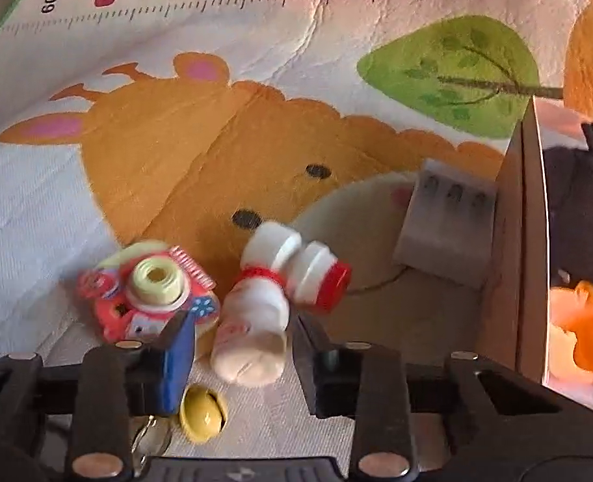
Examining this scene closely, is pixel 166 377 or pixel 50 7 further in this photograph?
pixel 50 7

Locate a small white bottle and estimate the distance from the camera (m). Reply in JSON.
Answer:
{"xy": [253, 322], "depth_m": 0.167}

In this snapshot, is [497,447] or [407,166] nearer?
[497,447]

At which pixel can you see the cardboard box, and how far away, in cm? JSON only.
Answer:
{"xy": [524, 238], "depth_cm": 17.6}

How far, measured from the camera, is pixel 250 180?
0.855 feet

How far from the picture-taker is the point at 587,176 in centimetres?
19.4

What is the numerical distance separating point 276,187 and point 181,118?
0.08 meters

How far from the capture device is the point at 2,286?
0.18 metres

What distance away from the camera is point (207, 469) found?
0.06 metres

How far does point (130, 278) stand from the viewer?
0.17m

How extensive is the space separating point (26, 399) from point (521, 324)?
0.14 m

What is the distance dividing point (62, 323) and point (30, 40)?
533 mm

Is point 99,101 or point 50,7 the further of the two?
point 50,7

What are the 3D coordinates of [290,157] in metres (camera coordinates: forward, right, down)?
(0.281, -0.003, -0.049)

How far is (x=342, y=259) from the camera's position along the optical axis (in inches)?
8.94

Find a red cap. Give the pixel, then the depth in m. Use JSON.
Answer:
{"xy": [315, 273], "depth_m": 0.188}

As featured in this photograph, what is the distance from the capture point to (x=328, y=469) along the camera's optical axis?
0.06 metres

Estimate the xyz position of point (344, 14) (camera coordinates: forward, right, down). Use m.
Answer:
(0.432, 0.051, -0.217)

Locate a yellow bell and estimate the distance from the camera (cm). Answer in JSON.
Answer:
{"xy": [202, 411], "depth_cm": 15.0}

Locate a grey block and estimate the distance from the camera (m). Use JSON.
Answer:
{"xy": [445, 220], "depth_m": 0.233}

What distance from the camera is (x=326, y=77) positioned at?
0.37 meters

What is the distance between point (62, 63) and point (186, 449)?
52.3cm
